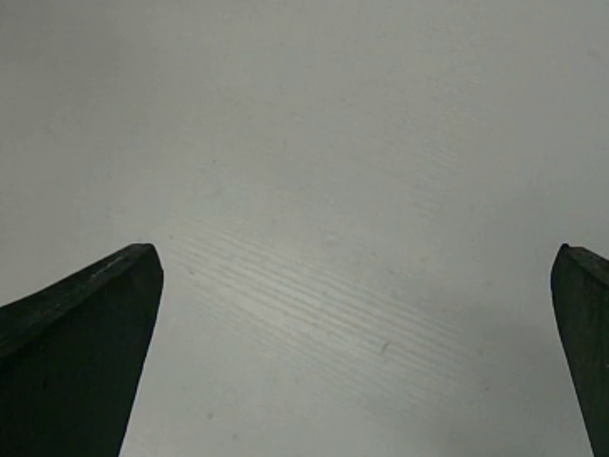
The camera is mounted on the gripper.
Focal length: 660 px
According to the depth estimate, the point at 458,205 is 35 cm from the camera.
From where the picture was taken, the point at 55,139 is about 39 cm away.
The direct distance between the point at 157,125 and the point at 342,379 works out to 18 cm.
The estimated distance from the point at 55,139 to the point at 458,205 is 24 cm.
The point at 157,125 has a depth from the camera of 39 cm.
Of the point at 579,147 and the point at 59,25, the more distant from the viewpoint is the point at 59,25.
